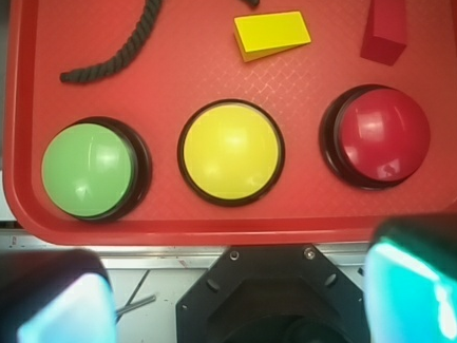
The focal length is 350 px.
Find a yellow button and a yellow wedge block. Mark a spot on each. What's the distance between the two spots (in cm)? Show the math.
Yellow button: pixel (231, 151), depth ≈ 25.8 cm
Yellow wedge block: pixel (272, 34), depth ≈ 28.6 cm
Gap in the image plane ≈ 10.2 cm
Depth gap = 28.6 - 25.8 = 2.8 cm
Distance = √(gap in the image plane² + depth gap²) = √(10.2² + 2.8²) = 10.6 cm
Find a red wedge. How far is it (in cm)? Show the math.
Location: (385, 27)
Opposite edges: (367, 24), (406, 33)
Size in pixels = √((406 - 367)² + (33 - 24)²) = 40 px
Real size ≈ 3.3 cm
Distance from the camera = focal length × real size / size in pixels = 350 × 3.3 / 40 = 28.9 cm
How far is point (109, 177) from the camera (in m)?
0.259
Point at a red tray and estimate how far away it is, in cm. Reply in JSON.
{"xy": [449, 99], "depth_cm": 30.1}
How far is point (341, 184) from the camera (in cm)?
29.3
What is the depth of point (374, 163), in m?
0.262
